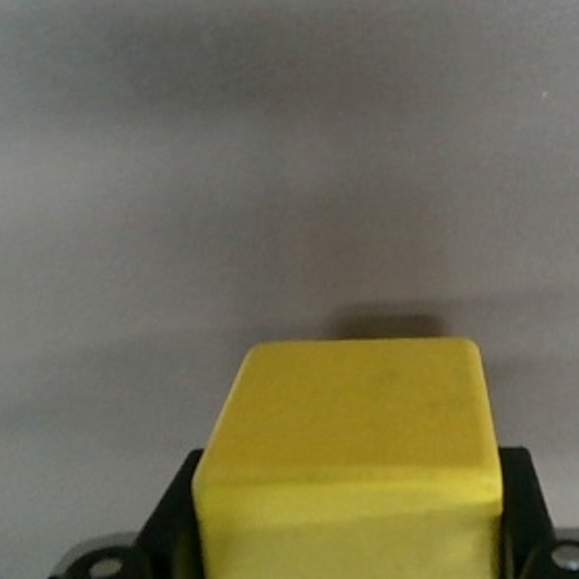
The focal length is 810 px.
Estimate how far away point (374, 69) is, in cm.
17.2
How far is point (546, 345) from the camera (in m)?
0.190
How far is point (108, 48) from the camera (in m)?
0.171
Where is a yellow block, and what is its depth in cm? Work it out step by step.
Pixel: (349, 486)
Opposite edges: (198, 513), (499, 513)
Size in the image = 499 − 198 = 301 px
Real size ≈ 4.7 cm
Distance from the camera = focal length × real size / size in the image = 810 × 4.7 / 301 = 12.6 cm
